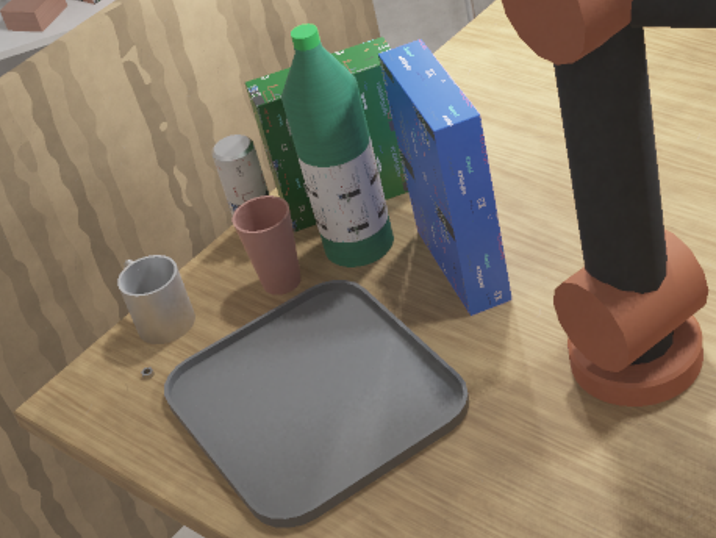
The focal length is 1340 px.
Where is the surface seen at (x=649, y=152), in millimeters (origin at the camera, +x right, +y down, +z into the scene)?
(271, -108, 1233)

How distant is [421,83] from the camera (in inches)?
56.71

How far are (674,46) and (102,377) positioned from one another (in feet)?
2.982

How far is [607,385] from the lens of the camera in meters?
1.376

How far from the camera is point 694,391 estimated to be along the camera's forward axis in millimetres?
1386

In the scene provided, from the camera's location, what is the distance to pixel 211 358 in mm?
1569

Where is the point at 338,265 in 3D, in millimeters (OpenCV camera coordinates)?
(-24, -5, 1654)

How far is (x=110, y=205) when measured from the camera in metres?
2.046

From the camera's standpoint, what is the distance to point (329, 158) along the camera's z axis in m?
1.538

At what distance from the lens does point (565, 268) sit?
1568 millimetres

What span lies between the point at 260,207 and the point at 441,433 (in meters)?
0.381

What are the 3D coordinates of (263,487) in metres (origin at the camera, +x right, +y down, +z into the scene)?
(-0.098, 0.226, 1.406)

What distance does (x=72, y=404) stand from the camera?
1.564 meters

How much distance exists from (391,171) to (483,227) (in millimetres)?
271

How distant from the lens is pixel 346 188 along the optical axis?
61.70 inches

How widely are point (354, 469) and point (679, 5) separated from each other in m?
0.585
